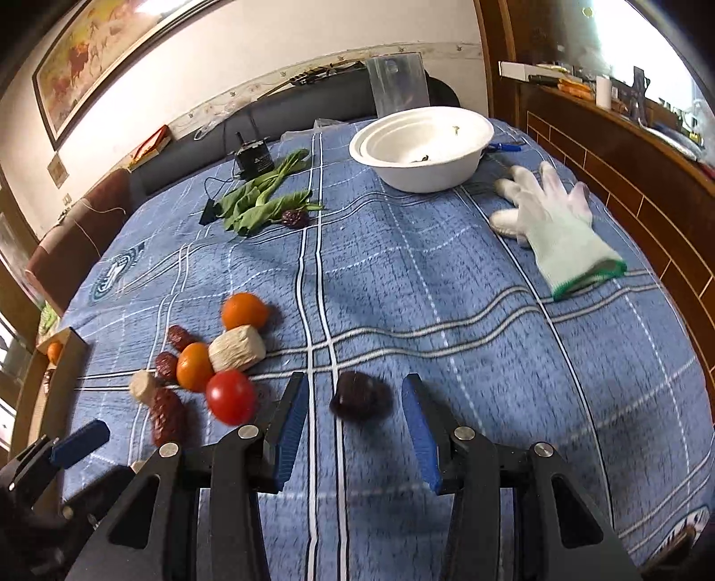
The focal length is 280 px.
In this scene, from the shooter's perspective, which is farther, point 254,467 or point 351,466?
point 351,466

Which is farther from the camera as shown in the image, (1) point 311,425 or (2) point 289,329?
(2) point 289,329

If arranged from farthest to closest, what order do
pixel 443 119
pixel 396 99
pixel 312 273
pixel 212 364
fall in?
pixel 396 99 > pixel 443 119 > pixel 312 273 > pixel 212 364

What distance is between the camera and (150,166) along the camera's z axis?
3.519 feet

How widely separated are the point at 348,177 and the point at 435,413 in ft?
0.961

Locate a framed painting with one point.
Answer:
(103, 49)

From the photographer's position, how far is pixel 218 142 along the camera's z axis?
1009mm

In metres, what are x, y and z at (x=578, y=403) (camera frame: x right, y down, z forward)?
(0.101, 0.043, 0.087)

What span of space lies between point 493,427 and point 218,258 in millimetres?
252

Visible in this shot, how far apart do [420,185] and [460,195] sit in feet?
0.129

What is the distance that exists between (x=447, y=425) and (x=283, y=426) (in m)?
0.053

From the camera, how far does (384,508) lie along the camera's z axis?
10.0 cm

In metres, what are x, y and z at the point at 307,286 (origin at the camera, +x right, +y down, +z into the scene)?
(-0.031, -0.015, 0.181)

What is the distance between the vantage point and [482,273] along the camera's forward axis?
16.0cm

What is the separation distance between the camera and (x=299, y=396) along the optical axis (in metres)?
0.101

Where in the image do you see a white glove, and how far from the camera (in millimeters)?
(559, 228), 150 millimeters

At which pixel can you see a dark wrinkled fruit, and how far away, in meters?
(360, 397), 0.123 meters

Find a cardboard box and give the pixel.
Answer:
[63,353]

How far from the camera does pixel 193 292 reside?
0.226m

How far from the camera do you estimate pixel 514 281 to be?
14.3 cm

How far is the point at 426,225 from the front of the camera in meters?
0.208
